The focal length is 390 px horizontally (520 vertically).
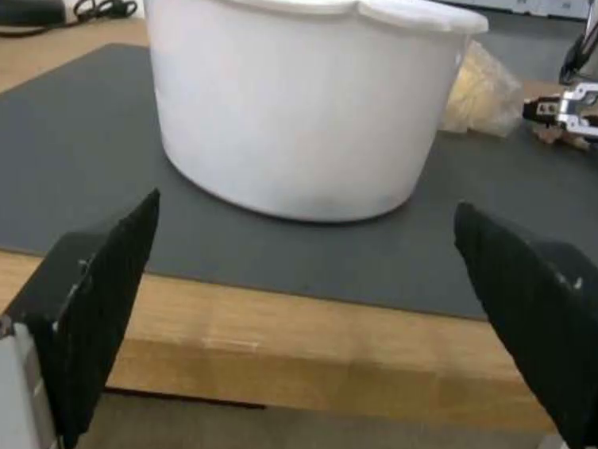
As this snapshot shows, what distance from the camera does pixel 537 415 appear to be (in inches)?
6.71

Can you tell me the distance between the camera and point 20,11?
0.512 metres

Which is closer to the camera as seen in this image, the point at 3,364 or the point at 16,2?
the point at 3,364

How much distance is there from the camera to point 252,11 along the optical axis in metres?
0.166

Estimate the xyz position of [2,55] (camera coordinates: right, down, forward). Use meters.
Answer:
(-0.328, -0.141, 0.401)

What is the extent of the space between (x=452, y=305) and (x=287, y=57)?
11.7 cm

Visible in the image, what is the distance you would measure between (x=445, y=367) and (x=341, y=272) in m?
0.057

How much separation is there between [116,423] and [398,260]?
1.055 m

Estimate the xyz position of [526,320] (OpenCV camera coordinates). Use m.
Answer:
(0.057, 0.018, 0.100)

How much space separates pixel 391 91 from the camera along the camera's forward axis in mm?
195

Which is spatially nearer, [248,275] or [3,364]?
[3,364]

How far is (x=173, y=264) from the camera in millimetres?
178

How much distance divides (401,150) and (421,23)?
58mm

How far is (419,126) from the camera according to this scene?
0.219m

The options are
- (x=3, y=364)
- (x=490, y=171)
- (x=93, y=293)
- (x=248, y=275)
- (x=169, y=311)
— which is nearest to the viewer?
(x=3, y=364)

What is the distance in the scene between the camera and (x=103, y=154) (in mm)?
252

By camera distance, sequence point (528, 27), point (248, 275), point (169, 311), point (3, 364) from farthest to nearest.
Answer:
1. point (528, 27)
2. point (248, 275)
3. point (169, 311)
4. point (3, 364)

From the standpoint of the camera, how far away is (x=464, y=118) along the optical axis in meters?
0.395

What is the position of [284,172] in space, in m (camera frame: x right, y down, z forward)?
(-0.008, -0.021, 0.206)

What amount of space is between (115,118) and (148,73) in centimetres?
12.9

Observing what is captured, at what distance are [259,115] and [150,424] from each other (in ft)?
3.421

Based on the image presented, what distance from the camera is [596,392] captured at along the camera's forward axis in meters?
0.081

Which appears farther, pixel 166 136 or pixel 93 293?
pixel 166 136
